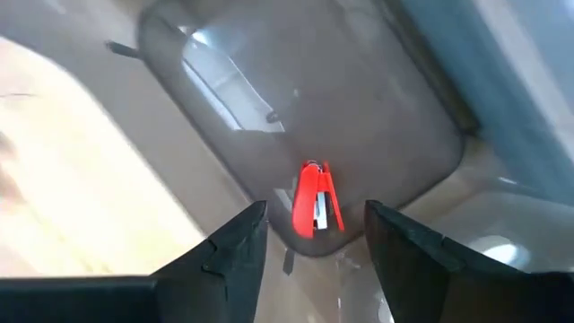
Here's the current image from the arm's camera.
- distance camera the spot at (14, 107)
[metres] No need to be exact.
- That's 0.17 m.
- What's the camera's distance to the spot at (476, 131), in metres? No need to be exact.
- The depth is 0.15 m.
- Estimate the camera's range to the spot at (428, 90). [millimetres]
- The spot at (428, 90) sits about 154 mm away.
